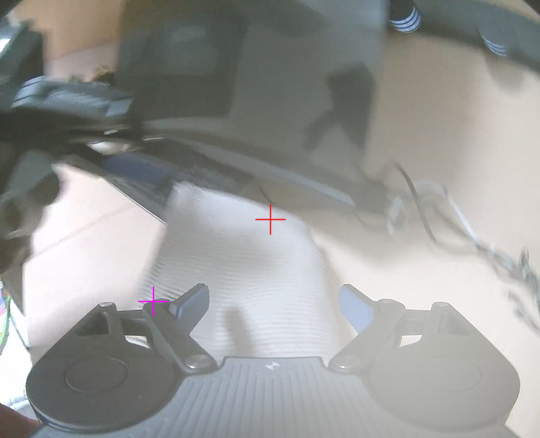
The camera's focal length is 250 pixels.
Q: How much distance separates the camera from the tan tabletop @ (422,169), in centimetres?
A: Roughly 33.1 centimeters from the viewpoint.
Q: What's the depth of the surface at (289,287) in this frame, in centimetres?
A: The surface at (289,287) sits about 17.3 centimeters away.
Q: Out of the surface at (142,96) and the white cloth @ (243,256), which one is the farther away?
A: The surface at (142,96) sits farther back.
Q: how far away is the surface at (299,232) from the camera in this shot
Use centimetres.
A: Maybe 23.3 centimeters.
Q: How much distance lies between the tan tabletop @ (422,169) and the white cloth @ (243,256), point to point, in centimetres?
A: approx 30.5 centimeters
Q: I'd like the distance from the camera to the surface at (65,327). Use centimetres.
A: Looks like 19.1 centimeters.
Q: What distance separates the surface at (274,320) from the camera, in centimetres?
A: Roughly 15.0 centimeters.
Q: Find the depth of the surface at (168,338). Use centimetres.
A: Roughly 6.8 centimeters from the viewpoint.
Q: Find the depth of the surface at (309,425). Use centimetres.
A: I'd estimate 3.7 centimeters.
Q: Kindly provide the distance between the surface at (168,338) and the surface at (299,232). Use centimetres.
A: Estimated: 17.8 centimeters.
